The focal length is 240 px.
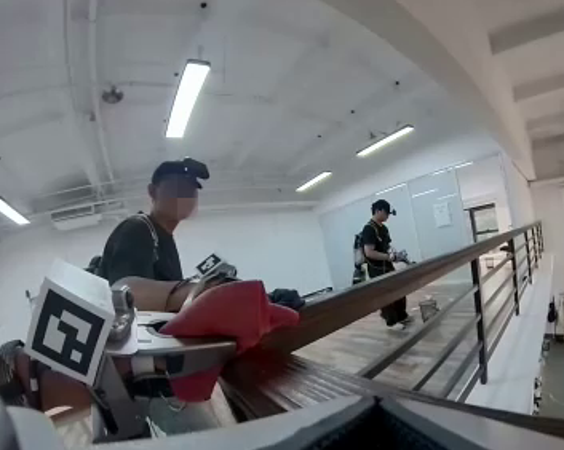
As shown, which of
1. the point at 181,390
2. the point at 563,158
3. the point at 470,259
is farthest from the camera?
the point at 563,158

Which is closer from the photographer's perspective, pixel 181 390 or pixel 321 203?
pixel 181 390

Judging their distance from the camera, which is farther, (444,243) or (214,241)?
(214,241)

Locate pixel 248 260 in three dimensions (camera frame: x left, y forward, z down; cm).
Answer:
(84.5, 623.9, 86.6)

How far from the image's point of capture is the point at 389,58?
2947mm

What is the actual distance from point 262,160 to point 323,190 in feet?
5.94

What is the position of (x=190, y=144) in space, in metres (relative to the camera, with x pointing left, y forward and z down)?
(1.721, 4.779, -1.495)

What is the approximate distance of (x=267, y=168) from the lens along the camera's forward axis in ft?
20.98

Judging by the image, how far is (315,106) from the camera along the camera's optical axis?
13.469ft

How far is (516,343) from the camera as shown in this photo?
105.1 cm

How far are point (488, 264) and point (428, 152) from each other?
2635 mm

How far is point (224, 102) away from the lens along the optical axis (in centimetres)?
381.6

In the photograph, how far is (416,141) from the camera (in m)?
4.41

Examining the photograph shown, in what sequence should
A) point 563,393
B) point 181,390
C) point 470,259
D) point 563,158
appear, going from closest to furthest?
point 181,390
point 470,259
point 563,393
point 563,158

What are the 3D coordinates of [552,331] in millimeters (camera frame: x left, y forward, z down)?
(-6827, 3184, 2517)

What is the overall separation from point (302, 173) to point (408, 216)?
10.295ft

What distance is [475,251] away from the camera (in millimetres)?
967

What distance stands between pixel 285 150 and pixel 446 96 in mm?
3441

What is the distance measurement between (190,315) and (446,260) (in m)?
0.90

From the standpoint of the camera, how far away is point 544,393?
1.93 meters

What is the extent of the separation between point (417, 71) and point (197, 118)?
3.42 metres

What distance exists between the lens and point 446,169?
3825mm

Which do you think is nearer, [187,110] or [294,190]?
[187,110]
